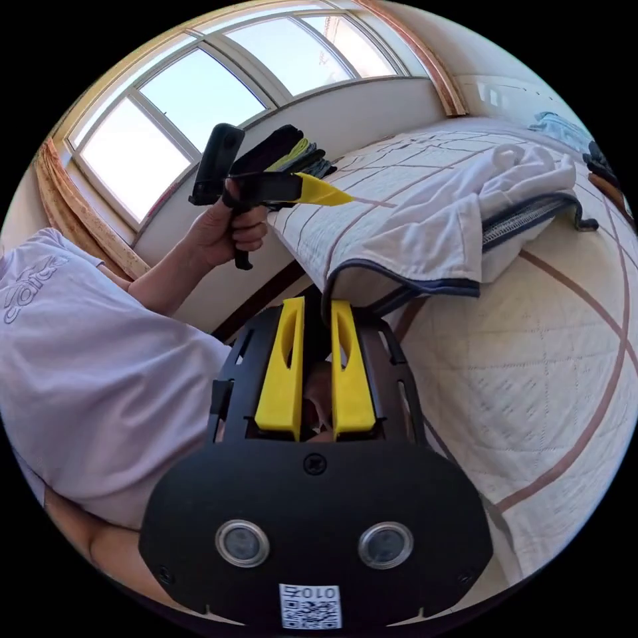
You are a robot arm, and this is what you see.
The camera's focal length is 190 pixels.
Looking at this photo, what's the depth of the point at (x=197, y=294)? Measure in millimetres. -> 1359
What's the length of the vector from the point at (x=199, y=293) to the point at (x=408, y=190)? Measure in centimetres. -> 161.0
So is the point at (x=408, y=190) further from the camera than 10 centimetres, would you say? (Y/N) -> Y
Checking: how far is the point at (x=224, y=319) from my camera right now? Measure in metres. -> 1.579
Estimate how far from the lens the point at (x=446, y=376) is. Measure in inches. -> 5.6
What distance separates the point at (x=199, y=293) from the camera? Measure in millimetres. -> 1363
